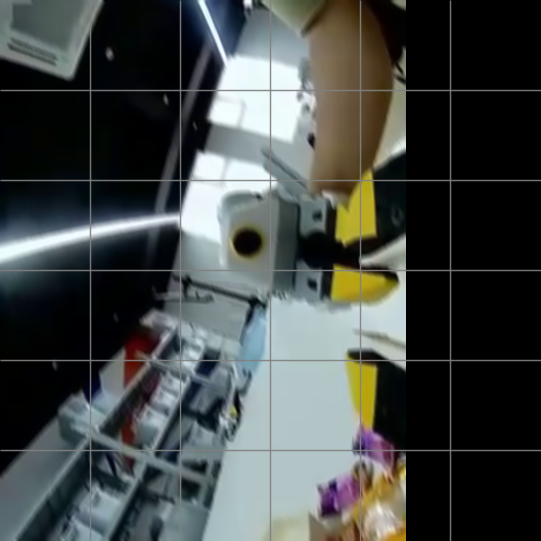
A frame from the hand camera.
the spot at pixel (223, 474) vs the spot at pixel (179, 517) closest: spot at pixel (223, 474)
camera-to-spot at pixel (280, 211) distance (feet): 0.8
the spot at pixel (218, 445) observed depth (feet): 6.8
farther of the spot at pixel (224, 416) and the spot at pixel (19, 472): spot at pixel (19, 472)
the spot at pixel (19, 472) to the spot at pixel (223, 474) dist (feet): 8.5
